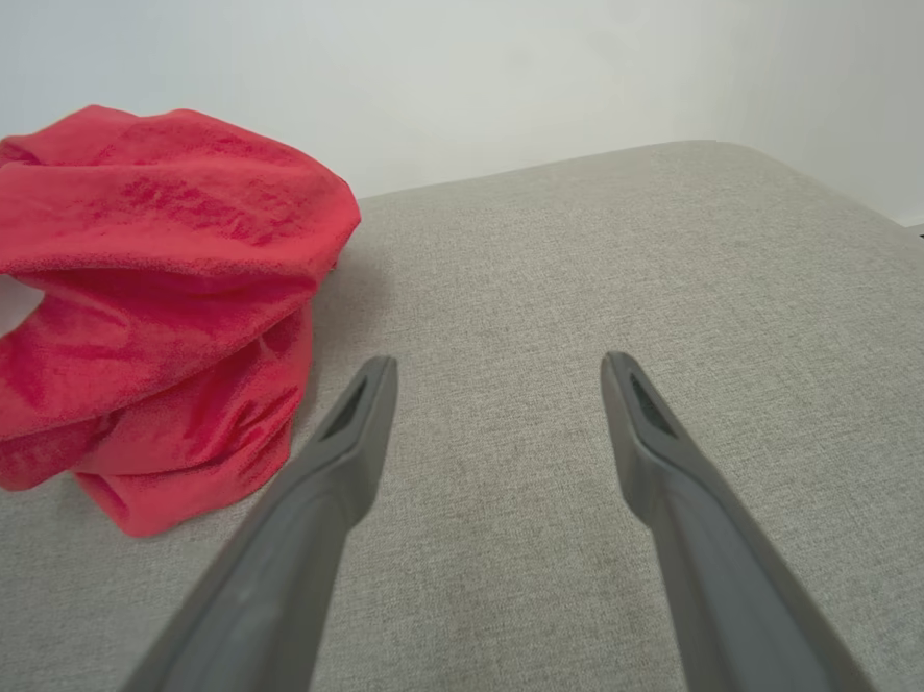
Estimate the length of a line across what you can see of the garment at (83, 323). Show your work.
Real size ≈ 15.7 cm
Endpoints: (22, 490), (162, 114)
Apparent size = √((162 - 22)² + (490 - 114)²) = 401 px
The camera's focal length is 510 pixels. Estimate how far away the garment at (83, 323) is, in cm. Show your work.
Depth = focal length × real size / apparent size = 510 × 15.7 / 401 = 20.0 cm
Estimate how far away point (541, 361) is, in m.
0.254
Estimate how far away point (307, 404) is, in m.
0.246
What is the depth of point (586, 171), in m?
0.450
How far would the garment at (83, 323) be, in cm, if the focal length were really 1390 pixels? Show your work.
Depth = focal length × real size / apparent size = 1390 × 15.7 / 401 = 54.4 cm
